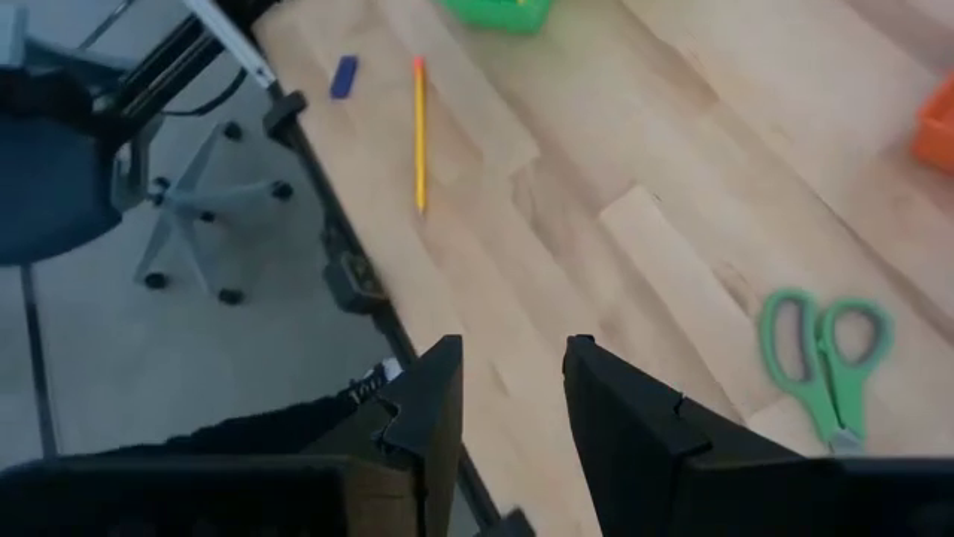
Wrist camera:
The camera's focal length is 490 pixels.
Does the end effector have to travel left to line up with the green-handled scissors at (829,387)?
Nope

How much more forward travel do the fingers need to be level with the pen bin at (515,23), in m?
0.41 m

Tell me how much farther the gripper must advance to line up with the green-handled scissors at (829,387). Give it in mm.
178 mm

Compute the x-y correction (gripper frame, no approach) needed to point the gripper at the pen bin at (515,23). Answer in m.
Right by 0.03 m, up by 0.12 m

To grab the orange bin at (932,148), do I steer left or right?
Right

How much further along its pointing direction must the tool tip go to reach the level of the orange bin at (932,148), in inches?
9 in

